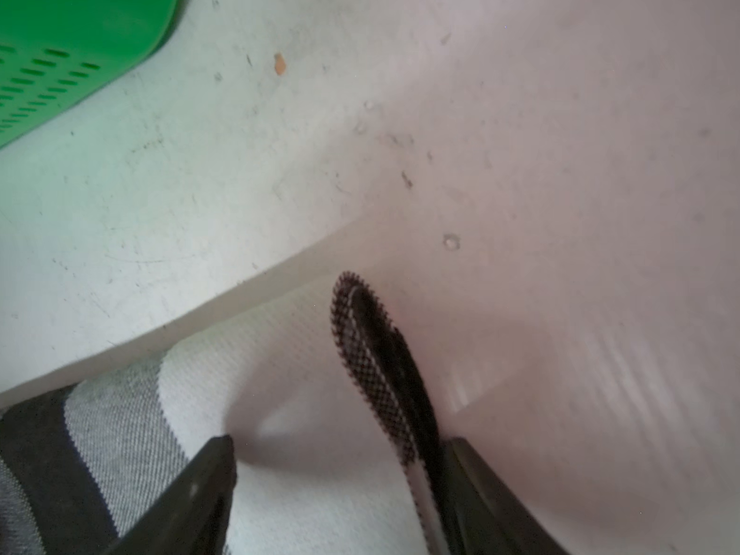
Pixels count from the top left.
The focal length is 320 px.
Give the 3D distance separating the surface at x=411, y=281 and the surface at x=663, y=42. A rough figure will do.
Approx. 0.08 metres
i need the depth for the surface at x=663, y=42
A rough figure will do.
Approx. 0.07 metres
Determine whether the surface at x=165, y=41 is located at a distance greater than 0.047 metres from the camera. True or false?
True
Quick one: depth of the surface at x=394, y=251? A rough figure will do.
Approx. 0.10 metres
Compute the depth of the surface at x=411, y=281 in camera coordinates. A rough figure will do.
Approx. 0.10 metres
